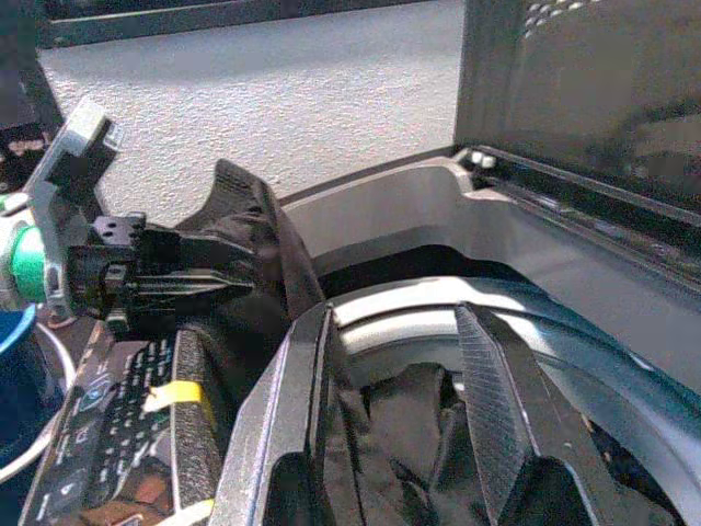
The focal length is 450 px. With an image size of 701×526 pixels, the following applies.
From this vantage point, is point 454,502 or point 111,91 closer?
point 454,502

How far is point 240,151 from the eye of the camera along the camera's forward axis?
554 mm

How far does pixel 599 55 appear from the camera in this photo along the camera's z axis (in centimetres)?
29.7

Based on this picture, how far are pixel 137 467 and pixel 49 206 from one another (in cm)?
14.0

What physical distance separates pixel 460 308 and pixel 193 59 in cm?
47.3

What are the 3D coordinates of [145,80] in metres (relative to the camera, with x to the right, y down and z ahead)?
(-0.218, -0.186, 0.466)

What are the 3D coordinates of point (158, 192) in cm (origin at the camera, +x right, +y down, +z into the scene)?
(-23.4, -7.9, 53.7)

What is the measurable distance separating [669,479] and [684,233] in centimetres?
21.4

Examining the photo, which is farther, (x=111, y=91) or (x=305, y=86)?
(x=305, y=86)

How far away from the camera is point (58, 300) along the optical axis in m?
0.255

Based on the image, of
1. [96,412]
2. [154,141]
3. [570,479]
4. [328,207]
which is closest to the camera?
[570,479]

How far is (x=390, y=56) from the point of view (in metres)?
0.567

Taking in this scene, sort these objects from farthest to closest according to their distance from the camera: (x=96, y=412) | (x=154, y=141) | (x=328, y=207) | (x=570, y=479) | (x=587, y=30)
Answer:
(x=154, y=141) > (x=328, y=207) > (x=587, y=30) > (x=96, y=412) > (x=570, y=479)

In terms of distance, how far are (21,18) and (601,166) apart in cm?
50.3

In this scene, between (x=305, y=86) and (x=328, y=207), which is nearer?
(x=328, y=207)

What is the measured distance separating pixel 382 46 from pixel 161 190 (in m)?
0.327

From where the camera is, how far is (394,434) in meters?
0.396

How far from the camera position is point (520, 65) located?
364mm

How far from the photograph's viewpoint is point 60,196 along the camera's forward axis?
0.763ft

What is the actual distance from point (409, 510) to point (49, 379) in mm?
579

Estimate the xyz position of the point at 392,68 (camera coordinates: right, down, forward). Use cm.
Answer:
(5.4, -24.6, 57.7)

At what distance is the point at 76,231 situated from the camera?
258mm

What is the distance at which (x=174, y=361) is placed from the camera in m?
0.274
